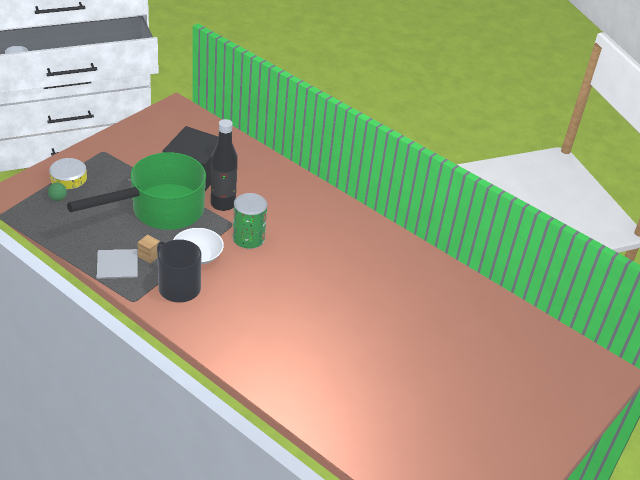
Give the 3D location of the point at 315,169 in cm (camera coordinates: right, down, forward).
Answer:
(-1.2, -18.3, 254.7)

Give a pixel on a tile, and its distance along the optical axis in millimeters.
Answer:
(117, 264), 2139 millimeters

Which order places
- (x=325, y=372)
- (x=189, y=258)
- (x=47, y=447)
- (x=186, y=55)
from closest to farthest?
(x=47, y=447), (x=325, y=372), (x=189, y=258), (x=186, y=55)

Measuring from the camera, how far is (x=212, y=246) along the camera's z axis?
7.221 ft

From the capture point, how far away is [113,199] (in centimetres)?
215.5

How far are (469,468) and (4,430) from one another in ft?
2.926

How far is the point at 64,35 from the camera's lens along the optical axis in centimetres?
311.3

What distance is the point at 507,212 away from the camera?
2.184 metres

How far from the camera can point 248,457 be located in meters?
1.278

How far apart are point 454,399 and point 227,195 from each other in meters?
0.724

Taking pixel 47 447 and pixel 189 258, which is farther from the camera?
pixel 189 258

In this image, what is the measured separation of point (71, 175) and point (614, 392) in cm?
130.8

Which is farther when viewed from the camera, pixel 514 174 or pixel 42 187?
pixel 514 174

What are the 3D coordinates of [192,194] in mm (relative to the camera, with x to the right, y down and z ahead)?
(-287, -102, 2203)

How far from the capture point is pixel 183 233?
2196 millimetres

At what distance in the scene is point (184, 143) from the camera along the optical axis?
2350 millimetres

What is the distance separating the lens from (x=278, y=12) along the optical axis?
4.300 meters

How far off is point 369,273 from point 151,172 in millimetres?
574

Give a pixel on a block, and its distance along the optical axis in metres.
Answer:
(148, 249), 2.130 metres
